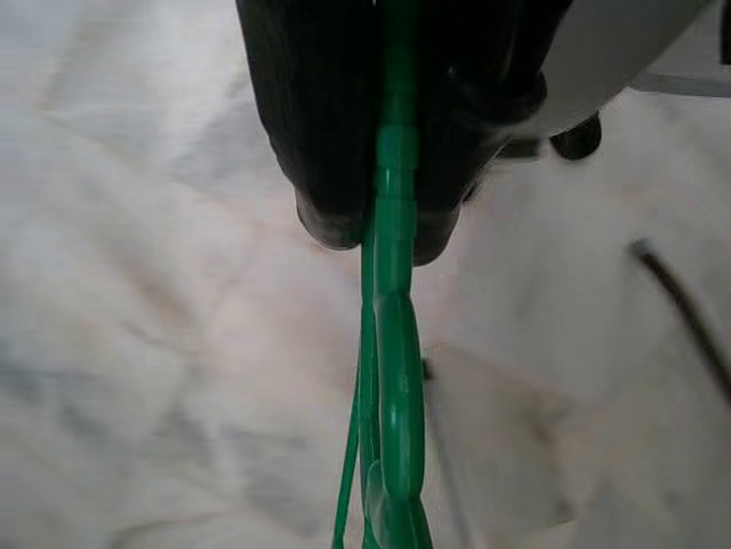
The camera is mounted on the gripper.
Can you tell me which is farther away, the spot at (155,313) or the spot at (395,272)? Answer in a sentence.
Of the spot at (155,313) and the spot at (395,272), the more distant from the viewpoint is the spot at (155,313).
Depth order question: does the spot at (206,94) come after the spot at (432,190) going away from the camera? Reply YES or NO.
YES
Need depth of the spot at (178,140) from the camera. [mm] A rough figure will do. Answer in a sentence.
Measured from the camera, the spot at (178,140) is 579 mm away.
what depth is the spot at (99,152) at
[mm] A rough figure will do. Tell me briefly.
The spot at (99,152) sits 581 mm from the camera.
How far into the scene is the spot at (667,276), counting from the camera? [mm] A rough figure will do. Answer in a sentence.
From the look of it, the spot at (667,276) is 586 mm from the camera.
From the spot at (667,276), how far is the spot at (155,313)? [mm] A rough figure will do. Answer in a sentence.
The spot at (155,313) lies at a distance from the spot at (667,276) of about 679 mm.
